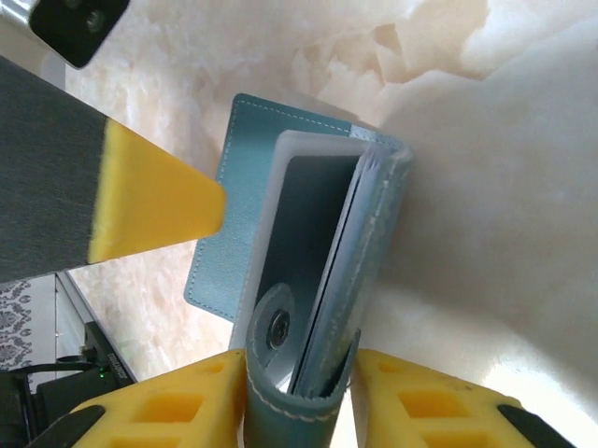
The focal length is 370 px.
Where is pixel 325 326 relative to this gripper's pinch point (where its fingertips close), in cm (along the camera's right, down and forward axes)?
(0.5, -1.4, -1.4)

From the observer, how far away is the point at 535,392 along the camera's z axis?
0.101m

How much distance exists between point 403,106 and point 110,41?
0.329 m

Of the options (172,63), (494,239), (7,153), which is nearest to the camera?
(7,153)

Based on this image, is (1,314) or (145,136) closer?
(145,136)

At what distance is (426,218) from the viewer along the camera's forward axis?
12.2 centimetres

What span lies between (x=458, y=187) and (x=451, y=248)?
0.020 m

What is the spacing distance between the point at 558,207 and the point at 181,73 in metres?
0.227

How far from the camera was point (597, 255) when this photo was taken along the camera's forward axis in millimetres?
90

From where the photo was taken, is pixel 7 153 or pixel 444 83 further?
pixel 444 83

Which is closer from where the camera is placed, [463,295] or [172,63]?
[463,295]

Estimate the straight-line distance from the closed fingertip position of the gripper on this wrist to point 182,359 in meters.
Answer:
0.201

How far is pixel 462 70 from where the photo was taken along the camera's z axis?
111 mm

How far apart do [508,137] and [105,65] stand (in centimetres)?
37.8

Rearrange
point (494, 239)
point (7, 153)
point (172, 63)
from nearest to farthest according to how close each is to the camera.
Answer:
1. point (7, 153)
2. point (494, 239)
3. point (172, 63)

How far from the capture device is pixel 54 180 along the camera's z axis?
85mm

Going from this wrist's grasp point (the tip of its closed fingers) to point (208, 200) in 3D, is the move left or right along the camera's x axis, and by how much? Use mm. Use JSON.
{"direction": "left", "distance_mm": 28}

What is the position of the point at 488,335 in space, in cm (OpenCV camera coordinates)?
(5.7, 3.2, 11.0)

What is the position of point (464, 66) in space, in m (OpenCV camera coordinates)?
(0.050, -0.049, 0.110)

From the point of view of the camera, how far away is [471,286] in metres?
0.113

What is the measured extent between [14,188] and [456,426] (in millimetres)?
102

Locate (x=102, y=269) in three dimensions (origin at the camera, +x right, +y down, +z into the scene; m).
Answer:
(-0.215, 0.045, 0.398)

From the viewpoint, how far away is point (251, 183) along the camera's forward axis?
0.161 meters

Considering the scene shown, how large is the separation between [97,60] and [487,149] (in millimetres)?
400

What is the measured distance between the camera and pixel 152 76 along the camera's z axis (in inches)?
10.80

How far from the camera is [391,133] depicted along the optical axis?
0.130m

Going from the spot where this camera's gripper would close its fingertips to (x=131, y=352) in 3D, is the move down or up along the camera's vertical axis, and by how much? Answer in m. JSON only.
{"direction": "down", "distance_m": 0.082}
